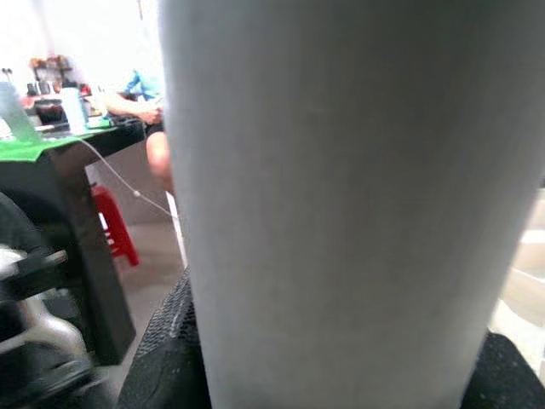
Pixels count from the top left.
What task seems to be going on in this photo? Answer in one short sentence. The gripper seems to be holding or reaching for a large, smooth grey object.
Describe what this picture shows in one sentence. A smooth grey object fills much of the view close to the camera, with a dark table, a red stool and a partly hidden person in the room behind it.
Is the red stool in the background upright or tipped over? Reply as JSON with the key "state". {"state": "upright"}
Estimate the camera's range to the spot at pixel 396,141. Roughly 4.2 cm from the viewpoint.
